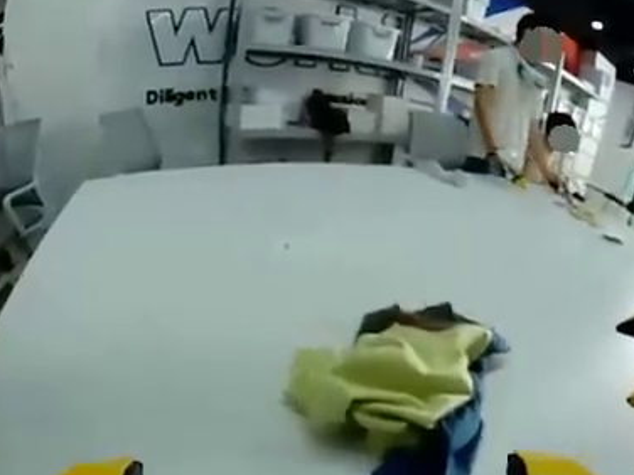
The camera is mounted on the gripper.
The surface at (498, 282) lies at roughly 0.586 m from the camera.
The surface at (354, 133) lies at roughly 2.401 m from the camera.
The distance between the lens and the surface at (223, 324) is 0.414 m.
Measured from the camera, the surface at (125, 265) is 0.517 m away.
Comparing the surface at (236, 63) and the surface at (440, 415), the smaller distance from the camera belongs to the surface at (440, 415).
